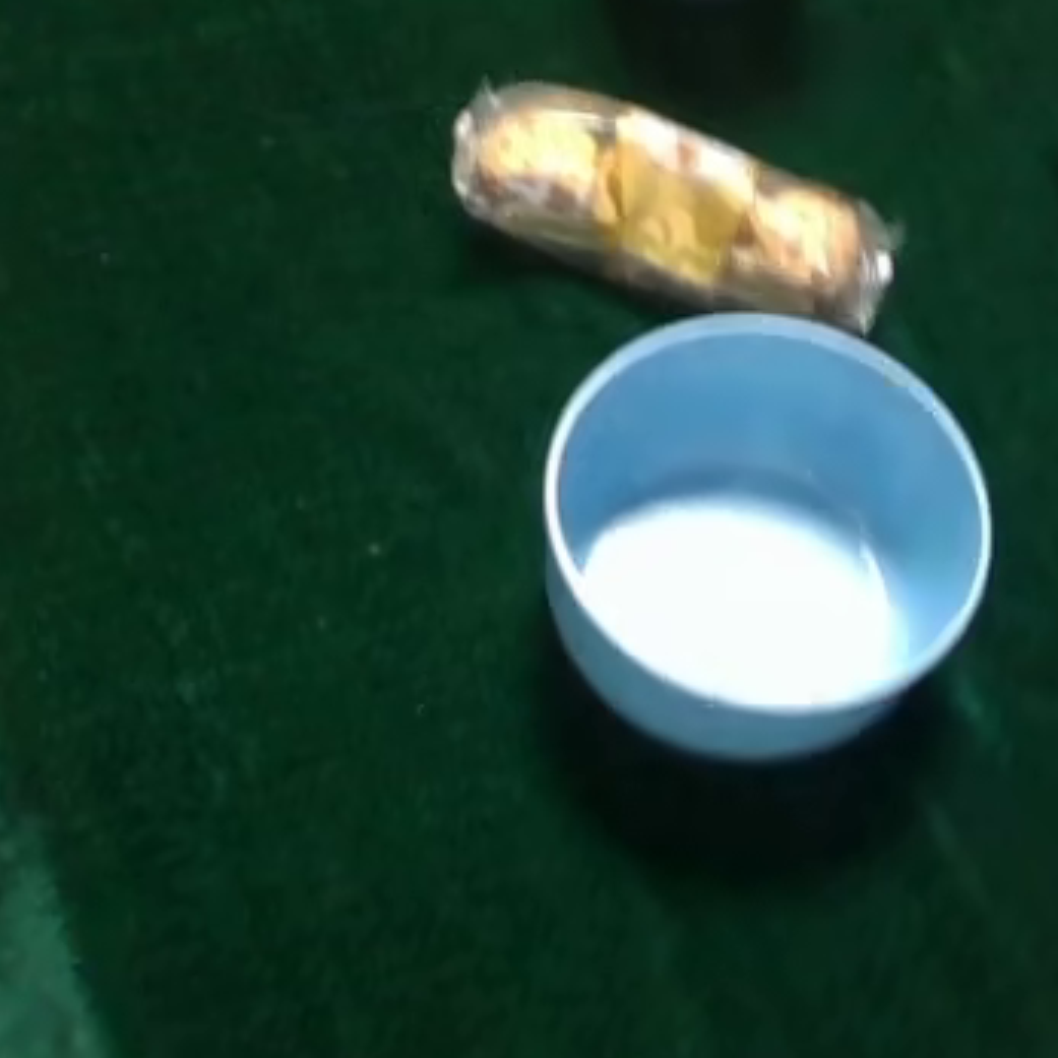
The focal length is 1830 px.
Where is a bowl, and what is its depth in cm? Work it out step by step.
Pixel: (760, 495)
Edge pixels: (766, 315), (766, 757)
Size in the image = 757 - 315 = 442 px
Actual size ~ 11.8 cm
Depth = focal length * actual size / size in the image = 1830 * 11.8 / 442 = 48.9 cm
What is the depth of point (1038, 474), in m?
0.545
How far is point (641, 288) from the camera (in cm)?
55.0
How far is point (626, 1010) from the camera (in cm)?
45.7
